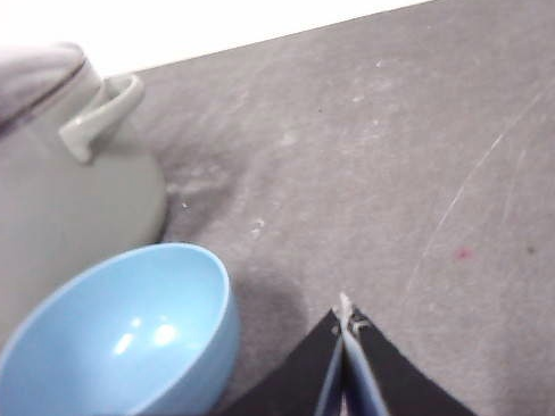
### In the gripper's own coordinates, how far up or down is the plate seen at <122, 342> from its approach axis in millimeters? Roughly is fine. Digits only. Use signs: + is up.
-101

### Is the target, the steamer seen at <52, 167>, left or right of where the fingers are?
left

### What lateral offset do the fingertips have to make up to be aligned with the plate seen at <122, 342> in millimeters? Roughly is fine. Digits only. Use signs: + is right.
-129

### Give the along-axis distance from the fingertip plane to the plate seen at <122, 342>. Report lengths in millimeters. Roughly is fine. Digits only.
137

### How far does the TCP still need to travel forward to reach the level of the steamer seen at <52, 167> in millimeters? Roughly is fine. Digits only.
176

